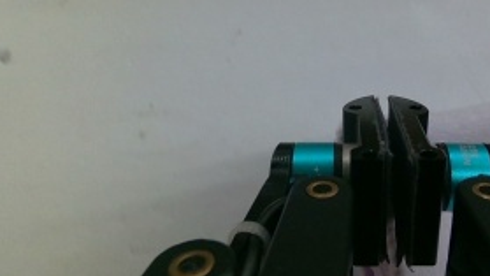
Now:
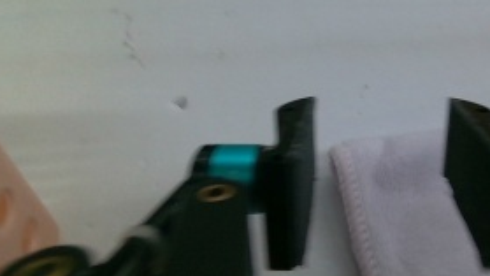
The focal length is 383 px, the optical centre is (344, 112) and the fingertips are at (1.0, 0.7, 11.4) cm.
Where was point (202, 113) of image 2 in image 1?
[33, 69]
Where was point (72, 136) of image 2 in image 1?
out of view
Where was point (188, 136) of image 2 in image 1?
[14, 96]
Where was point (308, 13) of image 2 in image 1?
out of view
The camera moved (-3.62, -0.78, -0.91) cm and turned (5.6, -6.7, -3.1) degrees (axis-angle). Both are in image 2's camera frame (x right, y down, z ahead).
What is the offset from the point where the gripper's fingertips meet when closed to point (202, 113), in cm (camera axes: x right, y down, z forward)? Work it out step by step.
Same point in image 1: (33, 69)
Lens distortion: small
Corrected for the turn = (33, 69) rotated by (-5.6, 6.7, 3.1) degrees = (105, 94)
Parallax in x = 105 − 202 = -97 px
Pixels from centre = 105 − 344 = -239 px
Depth = (focal length × move right − pixels from centre × move ahead) / parallax = (383 × (-3.62) − (-239) × (-0.91)) / (-97) = (-1386.46 − 217.49) / (-97) = -1603.95 / (-97) = 16.5 cm
Right of the camera = (x − centre x) × depth / focal length = (202 − 344) × 16.5 / 383 = -6.1 cm
Down from the camera = (y − centre y) × depth / focal length = (113 − 112) × 16.5 / 383 = 0.0 cm
From the fingertips = (right, down, depth) − fingertips = (-6.1, 0.0, 16.5) − (1.0, 0.7, 11.4) = (-7.1, -0.7, 5.1) cm
Between the fingers? no
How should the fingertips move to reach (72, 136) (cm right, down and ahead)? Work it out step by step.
Same point in image 1: out of view, so can't triangulate
Estimated depth ≈ 14.2 cm
Right of the camera = (x − centre x) × depth / focal length = (72 − 344) × 14.2 / 383 = -10.1 cm
Down from the camera = (y − centre y) × depth / focal length = (136 − 112) × 14.2 / 383 = 0.9 cm
From the fingertips = (right, down, depth) − fingertips = (-10.1, 0.9, 14.2) − (1.0, 0.7, 11.4) = (-11.1, 0.2, 2.8) cm
Between the fingers? no
